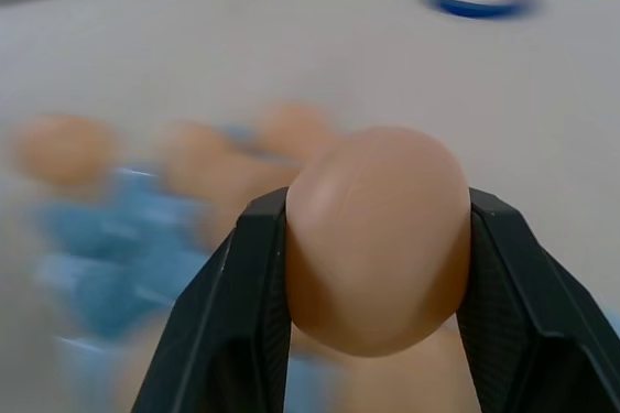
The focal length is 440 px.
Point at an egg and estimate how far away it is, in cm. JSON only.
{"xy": [378, 206], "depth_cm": 7.5}
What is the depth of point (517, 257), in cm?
6.7
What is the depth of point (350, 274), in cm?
7.3
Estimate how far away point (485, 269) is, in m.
0.072
